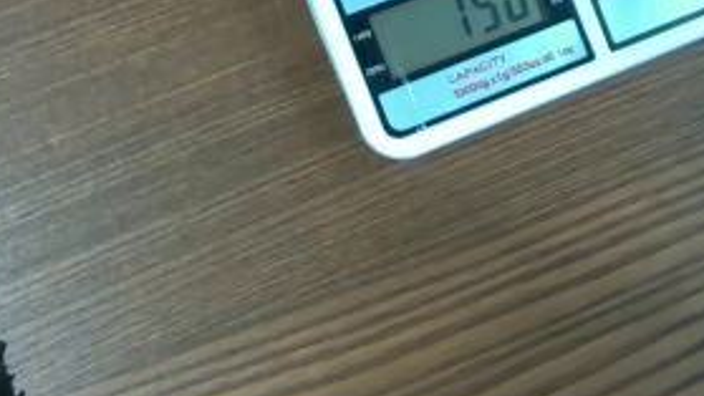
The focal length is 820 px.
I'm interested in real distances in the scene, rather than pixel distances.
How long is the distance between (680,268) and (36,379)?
19.6 cm

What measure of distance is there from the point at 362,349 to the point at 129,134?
9.4 centimetres

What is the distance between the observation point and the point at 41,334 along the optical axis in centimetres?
24.6

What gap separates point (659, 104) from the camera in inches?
10.10

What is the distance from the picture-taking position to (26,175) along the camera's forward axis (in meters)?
0.24

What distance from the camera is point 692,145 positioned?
257mm

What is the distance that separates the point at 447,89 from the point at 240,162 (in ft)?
0.21

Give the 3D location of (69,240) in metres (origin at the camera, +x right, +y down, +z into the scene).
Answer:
(-0.081, 0.012, 0.246)

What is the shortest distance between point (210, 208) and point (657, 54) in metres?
0.14

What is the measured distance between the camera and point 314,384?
0.25 metres

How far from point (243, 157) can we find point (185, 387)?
6.8cm

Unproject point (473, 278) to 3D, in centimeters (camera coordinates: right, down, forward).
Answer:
(3.8, 2.4, 25.3)

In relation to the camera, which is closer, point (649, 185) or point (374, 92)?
point (374, 92)

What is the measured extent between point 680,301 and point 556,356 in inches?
1.73

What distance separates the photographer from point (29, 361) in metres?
0.24

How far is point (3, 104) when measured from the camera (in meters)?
0.24

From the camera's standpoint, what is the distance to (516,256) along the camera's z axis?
0.25 m

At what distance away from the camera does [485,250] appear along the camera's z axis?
253mm

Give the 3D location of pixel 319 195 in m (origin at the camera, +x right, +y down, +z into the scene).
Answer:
(-0.009, -0.001, 0.250)
